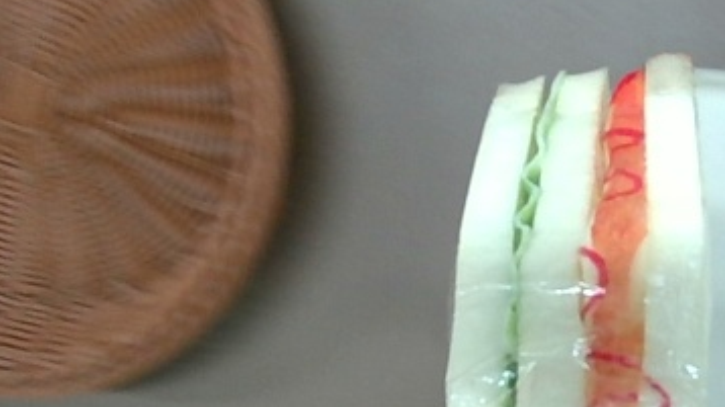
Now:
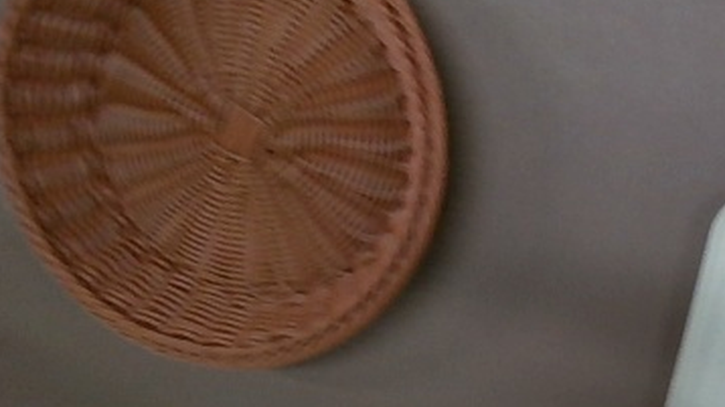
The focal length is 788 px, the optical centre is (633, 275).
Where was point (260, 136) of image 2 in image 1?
[52, 99]
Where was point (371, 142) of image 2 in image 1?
[195, 86]
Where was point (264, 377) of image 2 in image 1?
[118, 403]
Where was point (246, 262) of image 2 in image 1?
[65, 261]
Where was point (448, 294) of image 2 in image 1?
[326, 264]
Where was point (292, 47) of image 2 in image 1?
out of view
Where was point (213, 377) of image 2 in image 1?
out of view
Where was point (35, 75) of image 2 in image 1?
out of view
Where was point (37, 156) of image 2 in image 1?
out of view
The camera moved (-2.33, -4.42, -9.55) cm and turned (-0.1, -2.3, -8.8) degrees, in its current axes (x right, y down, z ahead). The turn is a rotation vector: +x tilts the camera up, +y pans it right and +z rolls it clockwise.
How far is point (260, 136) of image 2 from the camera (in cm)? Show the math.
Same point in image 1: (52, 99)
Lens distortion: small
Corrected for the turn = (52, 99) rotated by (0.1, 2.3, 8.8) degrees = (132, 20)
Shift in x = 132 - 260 = -128 px
Pixels from centre = 132 - 633 = -501 px
Depth = (focal length · move right - pixels from centre · move ahead) / shift = (788 · (-2.33) - (-501) · (-9.55)) / (-128) = (-1836.04 - 4784.55) / (-128) = -6620.59 / (-128) = 51.7 cm
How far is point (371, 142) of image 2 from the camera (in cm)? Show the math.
Same point in image 1: (195, 86)
Lens distortion: small
Corrected for the turn = (195, 86) rotated by (0.1, 2.3, 8.8) degrees = (268, 27)
Shift in y = 27 - 142 = -115 px
Pixels from centre = 27 - 275 = -248 px
Depth = (focal length · move down - pixels from centre · move ahead) / shift = (788 · (-4.42) - (-248) · (-9.55)) / (-115) = (-3482.96 - 2368.4) / (-115) = -5851.36 / (-115) = 50.9 cm
